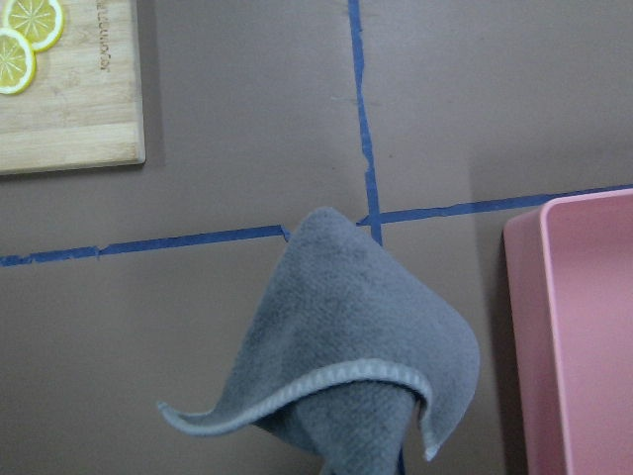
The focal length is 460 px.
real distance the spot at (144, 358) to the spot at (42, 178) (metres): 0.202
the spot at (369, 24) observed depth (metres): 0.433
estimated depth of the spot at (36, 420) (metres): 0.445
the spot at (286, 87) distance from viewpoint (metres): 0.436
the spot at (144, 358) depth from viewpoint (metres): 0.440
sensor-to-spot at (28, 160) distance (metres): 0.431
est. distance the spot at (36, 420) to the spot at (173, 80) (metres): 0.357
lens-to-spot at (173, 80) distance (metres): 0.440
